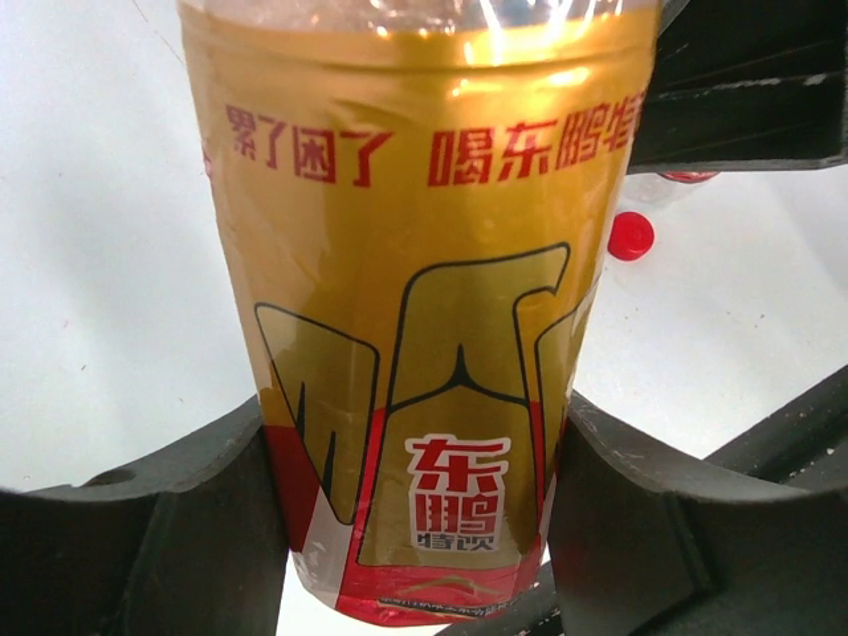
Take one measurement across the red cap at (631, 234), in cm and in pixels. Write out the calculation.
Physical span ~ 3.2 cm
Opposite edges: (631, 212), (631, 260)
Span in the image = 260 - 212 = 48 px
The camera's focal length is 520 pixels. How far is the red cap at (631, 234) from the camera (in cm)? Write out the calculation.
Distance = focal length * physical span / span in the image = 520 * 3.2 / 48 = 34.7 cm
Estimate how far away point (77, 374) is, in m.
0.28
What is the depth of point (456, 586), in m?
0.12
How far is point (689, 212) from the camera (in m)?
0.36
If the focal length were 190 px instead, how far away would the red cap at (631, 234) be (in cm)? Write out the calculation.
Distance = focal length * physical span / span in the image = 190 * 3.2 / 48 = 12.7 cm
